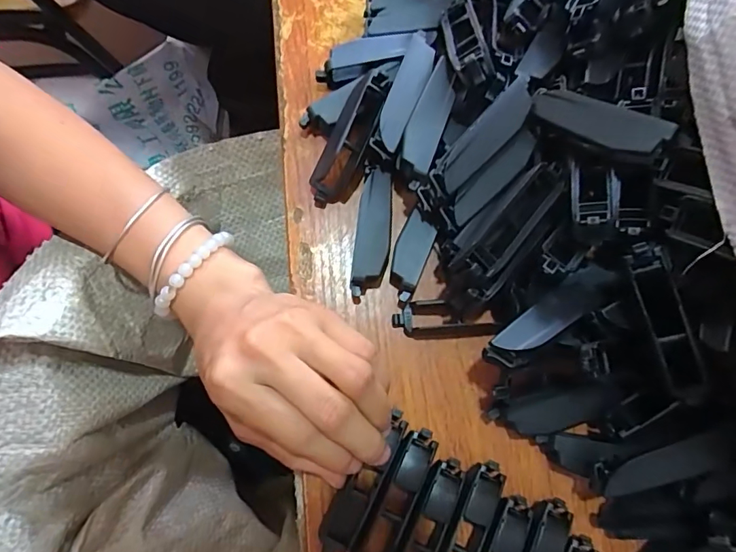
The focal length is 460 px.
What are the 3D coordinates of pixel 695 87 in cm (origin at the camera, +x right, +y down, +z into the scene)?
(13.3, -7.7, 18.8)

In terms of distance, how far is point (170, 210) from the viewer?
0.280m

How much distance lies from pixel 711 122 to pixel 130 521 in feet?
1.343

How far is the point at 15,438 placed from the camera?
0.274 metres

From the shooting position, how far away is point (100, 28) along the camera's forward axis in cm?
62.5

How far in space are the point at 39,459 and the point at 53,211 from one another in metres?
0.150

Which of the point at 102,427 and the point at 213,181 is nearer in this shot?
the point at 102,427

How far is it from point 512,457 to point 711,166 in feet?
0.539

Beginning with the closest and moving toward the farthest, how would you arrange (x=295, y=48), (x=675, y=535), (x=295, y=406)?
(x=295, y=406) → (x=675, y=535) → (x=295, y=48)

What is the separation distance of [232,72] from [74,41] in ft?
0.844

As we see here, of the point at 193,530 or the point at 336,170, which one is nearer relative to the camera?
the point at 336,170

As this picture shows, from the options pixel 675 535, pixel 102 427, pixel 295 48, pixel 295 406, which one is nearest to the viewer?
pixel 295 406

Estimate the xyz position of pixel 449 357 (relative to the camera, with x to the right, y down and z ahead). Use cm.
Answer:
(4.5, 4.5, 25.6)

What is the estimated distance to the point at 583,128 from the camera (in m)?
0.219

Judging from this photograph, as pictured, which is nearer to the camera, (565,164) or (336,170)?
(565,164)

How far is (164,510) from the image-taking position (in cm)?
35.1

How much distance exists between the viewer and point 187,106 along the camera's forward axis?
2.277 feet

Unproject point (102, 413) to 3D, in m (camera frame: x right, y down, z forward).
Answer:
(-0.180, 0.093, 0.314)

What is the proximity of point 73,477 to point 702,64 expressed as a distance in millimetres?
428

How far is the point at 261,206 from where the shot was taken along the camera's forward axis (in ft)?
1.325

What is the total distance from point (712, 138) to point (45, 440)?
37.9 centimetres

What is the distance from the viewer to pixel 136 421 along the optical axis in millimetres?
358

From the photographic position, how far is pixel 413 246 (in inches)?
9.90
